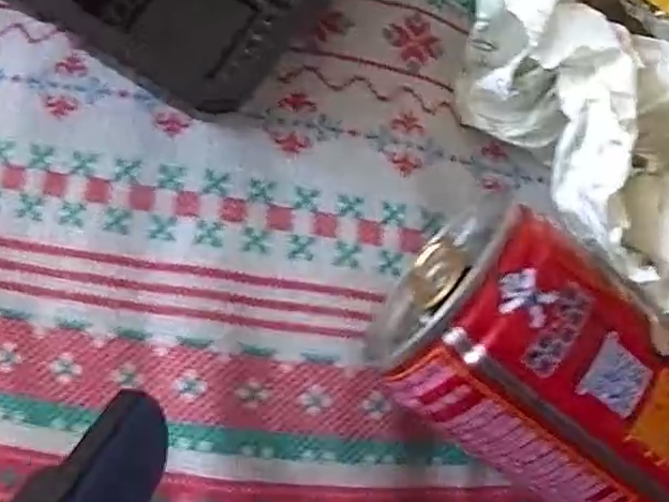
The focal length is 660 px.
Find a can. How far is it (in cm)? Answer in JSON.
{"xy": [510, 340], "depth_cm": 11.9}
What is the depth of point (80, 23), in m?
0.12
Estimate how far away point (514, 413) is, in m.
0.12
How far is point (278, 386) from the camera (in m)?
0.14
